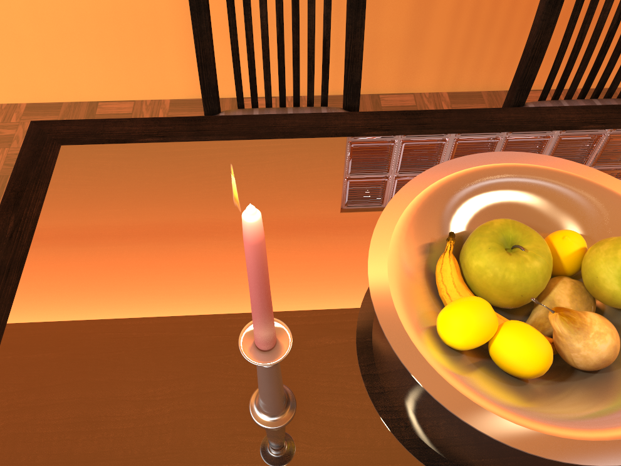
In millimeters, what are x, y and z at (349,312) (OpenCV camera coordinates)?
(40, 82, 579)

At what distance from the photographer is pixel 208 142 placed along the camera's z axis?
2.40 ft

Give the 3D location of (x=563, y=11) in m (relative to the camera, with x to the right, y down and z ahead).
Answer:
(0.69, -0.60, 1.51)

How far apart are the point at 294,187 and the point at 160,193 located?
0.16 meters

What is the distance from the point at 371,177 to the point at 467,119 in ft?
0.58

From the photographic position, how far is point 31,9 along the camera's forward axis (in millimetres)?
1419

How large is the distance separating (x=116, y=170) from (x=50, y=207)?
89mm

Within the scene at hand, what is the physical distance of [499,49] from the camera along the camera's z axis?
1593mm

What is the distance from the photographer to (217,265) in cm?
61

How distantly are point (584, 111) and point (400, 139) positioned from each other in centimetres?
27

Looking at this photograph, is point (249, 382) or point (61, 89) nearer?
point (249, 382)

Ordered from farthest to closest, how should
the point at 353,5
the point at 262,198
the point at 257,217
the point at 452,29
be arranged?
the point at 452,29 > the point at 353,5 > the point at 262,198 > the point at 257,217

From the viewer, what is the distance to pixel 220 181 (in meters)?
0.69

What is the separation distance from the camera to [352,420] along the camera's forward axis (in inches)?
20.1

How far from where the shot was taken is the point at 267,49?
95 cm

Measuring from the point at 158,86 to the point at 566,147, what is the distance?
1.23 m

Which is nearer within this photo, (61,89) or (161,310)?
(161,310)

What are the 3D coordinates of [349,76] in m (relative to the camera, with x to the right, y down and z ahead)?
(0.07, -0.28, 0.98)

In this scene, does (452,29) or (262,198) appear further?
(452,29)

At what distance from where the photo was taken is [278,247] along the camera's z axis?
0.63 meters

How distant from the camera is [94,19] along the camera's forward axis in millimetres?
1450

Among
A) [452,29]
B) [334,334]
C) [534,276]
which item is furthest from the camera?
[452,29]

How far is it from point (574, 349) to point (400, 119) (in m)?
0.39
